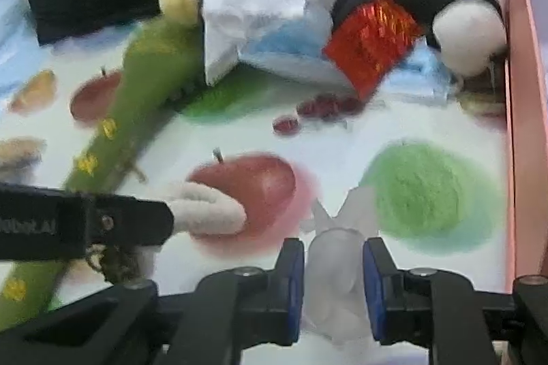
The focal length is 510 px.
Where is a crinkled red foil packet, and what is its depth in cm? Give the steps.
Pixel: (379, 31)
Edges: (346, 18), (394, 65)
Size in pixels = √((394 − 346)² + (65 − 18)²) = 67 px
Physical size ≈ 5.6 cm
Depth = focal length × physical size ÷ size in pixels = 510 × 5.6 ÷ 67 = 42.6 cm
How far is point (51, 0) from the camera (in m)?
0.60
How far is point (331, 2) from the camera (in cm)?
42.2
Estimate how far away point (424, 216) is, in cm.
30.6
